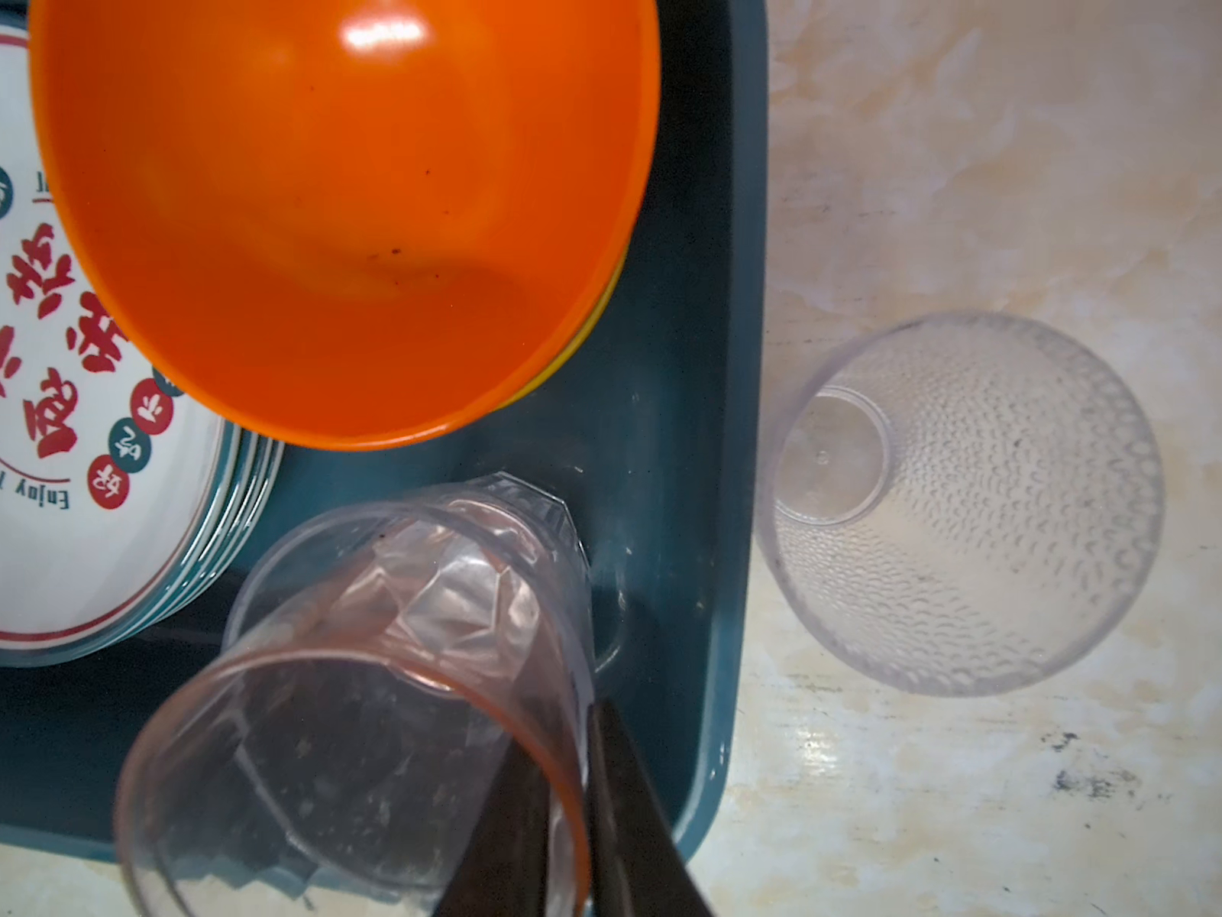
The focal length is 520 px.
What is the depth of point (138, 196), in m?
0.102
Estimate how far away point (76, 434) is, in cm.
18.8
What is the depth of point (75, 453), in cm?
18.9
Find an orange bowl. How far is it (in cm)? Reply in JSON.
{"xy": [344, 183], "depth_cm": 12.3}
